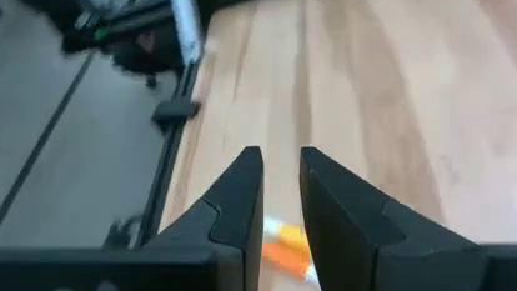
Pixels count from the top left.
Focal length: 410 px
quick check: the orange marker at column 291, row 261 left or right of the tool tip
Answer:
Right!
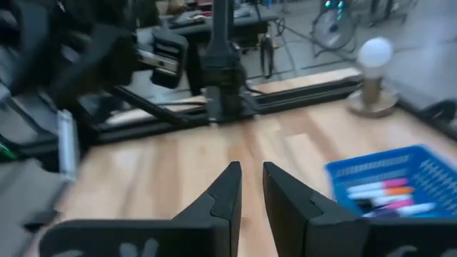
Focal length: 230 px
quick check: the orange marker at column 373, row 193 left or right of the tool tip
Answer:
Right!
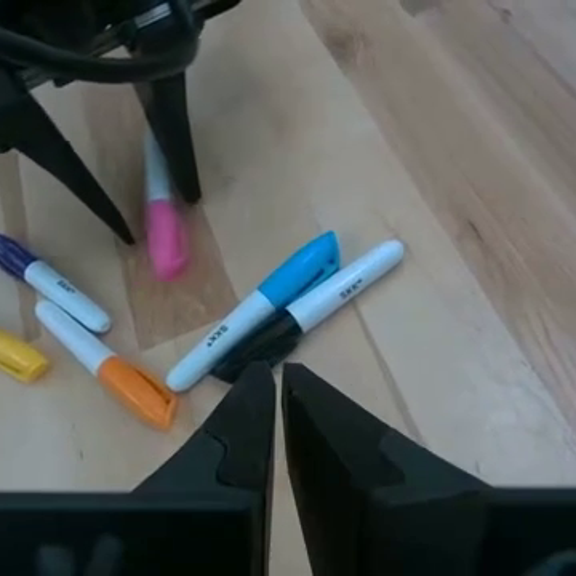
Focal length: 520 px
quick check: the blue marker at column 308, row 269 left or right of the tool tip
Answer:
Right!
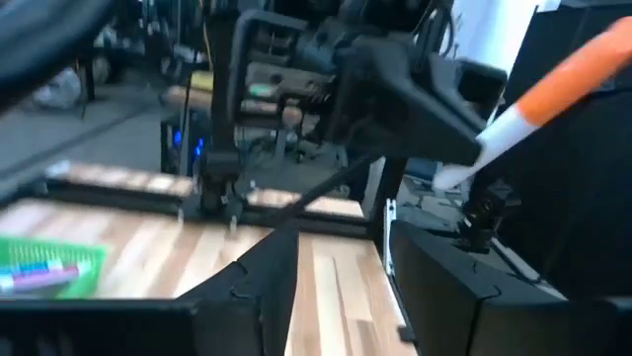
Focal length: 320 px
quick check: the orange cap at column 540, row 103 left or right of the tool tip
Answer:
Right!
